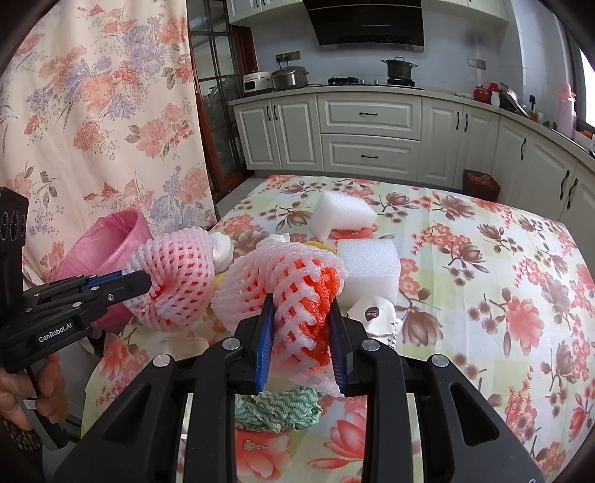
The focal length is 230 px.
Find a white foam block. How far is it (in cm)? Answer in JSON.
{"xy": [337, 210], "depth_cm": 31.0}
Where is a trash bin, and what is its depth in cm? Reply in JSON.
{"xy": [480, 185], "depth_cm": 106.5}
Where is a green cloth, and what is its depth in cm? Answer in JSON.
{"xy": [294, 408], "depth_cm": 14.2}
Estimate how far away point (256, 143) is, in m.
1.840
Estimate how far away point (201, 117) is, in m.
1.568
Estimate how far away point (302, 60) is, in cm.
163.0
